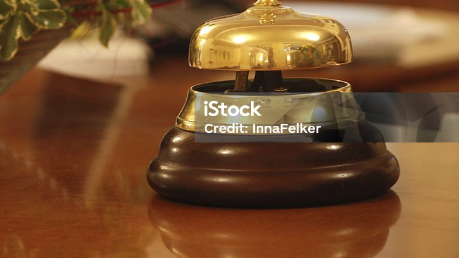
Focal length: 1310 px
Input: Give me the range from the camera to the wooden bell base near (269, 171). Tell me briefly.
Output: The range from the camera to the wooden bell base near (269, 171) is 53.3 centimetres.
Input: I need to know which is nearer the camera, point (273, 145) or point (47, 37). Tell me briefly.
Output: Between point (273, 145) and point (47, 37), the one closer to the camera is point (273, 145).
Input: Is the service bell near (271, 116) more than 130 centimetres from where the picture was taken? Yes or no?
Output: No.
